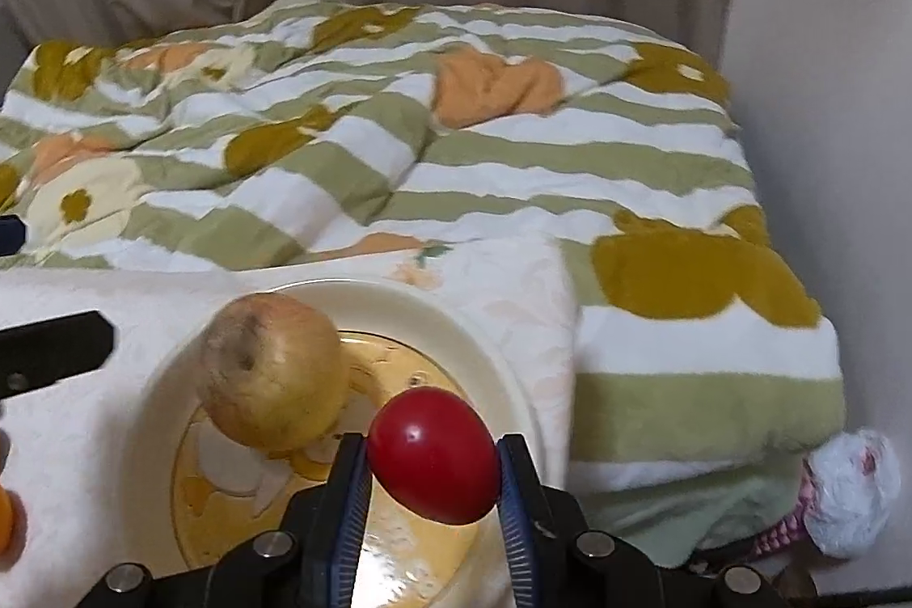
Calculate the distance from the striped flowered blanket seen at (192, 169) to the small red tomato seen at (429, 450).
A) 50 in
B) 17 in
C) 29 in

C

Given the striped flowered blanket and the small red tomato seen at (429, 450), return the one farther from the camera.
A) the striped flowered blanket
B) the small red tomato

A

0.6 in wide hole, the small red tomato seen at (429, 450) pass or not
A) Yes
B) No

B

